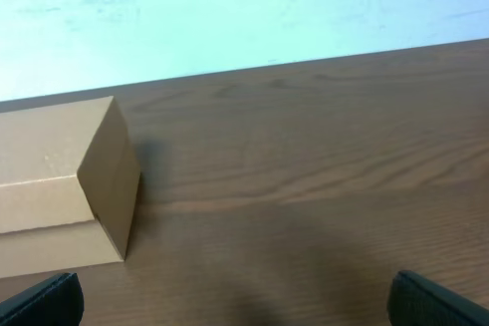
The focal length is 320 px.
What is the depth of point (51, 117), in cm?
30.5
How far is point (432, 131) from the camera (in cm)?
39.5
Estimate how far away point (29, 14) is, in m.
0.522
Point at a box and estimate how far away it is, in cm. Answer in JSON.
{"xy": [29, 172], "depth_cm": 23.2}
